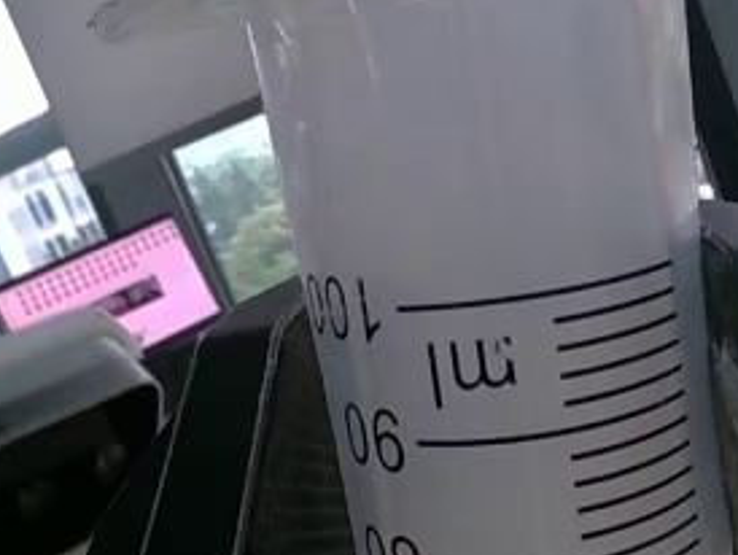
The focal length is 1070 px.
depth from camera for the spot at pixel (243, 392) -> Depth: 8 cm.
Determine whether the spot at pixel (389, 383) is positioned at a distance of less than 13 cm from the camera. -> yes
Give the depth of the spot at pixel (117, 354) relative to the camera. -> It's about 23 cm away.
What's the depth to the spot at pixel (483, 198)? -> 7 cm or so.
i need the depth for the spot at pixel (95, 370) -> Around 22 cm.
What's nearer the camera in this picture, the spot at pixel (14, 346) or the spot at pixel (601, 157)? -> The spot at pixel (601, 157).
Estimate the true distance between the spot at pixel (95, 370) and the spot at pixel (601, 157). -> It comes to 17 cm.
